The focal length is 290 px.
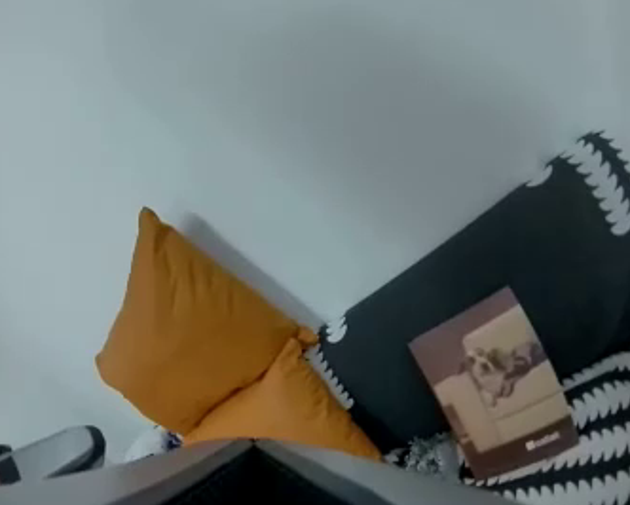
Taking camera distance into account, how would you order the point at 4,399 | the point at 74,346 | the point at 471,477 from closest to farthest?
the point at 471,477 → the point at 74,346 → the point at 4,399

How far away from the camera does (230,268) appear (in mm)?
474

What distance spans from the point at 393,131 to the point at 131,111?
0.38 m

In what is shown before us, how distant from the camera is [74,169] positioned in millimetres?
422

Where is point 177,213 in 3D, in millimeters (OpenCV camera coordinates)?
(-224, -70, 441)

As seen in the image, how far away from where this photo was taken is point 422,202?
385mm

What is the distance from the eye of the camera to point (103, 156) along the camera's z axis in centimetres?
40.7

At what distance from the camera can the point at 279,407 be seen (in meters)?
0.39

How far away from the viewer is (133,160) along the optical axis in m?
0.41

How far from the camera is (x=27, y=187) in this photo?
1.466 ft

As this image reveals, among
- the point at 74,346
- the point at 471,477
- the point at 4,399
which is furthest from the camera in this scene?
the point at 4,399

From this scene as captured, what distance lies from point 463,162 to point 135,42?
47.4 centimetres

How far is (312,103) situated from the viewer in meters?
0.35

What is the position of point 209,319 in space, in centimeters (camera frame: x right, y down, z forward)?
(-15.5, 9.9, 39.8)

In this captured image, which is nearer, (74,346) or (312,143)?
(312,143)

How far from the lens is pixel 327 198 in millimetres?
402

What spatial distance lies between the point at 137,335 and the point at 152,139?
328 mm

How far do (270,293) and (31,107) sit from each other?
597 millimetres

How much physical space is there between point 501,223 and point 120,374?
0.71 metres

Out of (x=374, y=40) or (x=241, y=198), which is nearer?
(x=374, y=40)

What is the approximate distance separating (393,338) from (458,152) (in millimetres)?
263

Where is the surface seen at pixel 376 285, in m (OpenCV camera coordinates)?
(0.096, 0.050, 0.446)
